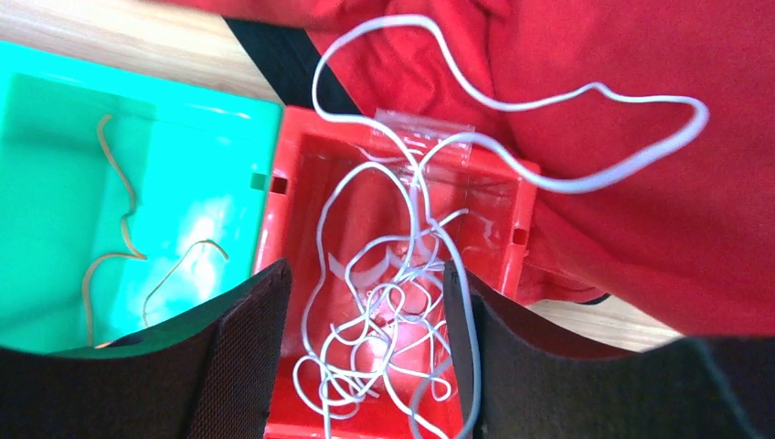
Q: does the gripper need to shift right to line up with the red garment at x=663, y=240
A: yes
